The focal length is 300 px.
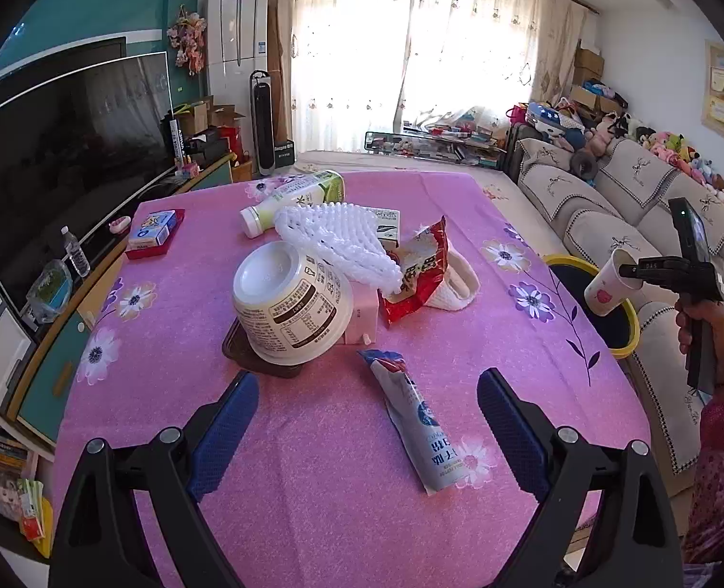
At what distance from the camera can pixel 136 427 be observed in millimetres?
174

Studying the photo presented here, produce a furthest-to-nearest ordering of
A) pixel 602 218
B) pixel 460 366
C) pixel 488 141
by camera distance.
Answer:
pixel 488 141, pixel 602 218, pixel 460 366

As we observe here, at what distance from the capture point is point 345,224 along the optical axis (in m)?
0.25

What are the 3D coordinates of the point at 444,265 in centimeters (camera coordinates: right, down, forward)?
(6.8, -2.3, 23.7)

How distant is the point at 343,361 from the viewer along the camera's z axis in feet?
0.80

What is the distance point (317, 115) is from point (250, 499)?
2.96 metres

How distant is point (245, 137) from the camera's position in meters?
2.05

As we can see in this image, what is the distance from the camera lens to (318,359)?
0.24 meters

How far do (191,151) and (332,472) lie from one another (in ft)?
6.69

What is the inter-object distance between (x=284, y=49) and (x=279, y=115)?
0.71 meters

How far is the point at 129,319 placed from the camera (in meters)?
0.26

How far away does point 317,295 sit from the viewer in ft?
0.62

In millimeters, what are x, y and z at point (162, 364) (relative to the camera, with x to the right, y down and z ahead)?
(-185, 65, 223)

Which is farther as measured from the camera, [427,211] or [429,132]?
[429,132]

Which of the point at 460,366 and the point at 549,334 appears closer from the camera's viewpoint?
the point at 460,366

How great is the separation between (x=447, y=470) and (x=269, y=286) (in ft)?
0.53

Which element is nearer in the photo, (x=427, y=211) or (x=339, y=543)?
(x=339, y=543)

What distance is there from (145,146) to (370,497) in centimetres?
200.2

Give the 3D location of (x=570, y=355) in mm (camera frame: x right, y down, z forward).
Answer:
(220, 65, 250)

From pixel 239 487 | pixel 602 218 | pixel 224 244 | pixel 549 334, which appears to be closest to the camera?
pixel 239 487

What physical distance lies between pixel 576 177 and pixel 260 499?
235.1 cm

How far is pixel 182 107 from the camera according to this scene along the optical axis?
144.1 cm

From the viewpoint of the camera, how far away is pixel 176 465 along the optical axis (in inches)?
2.24
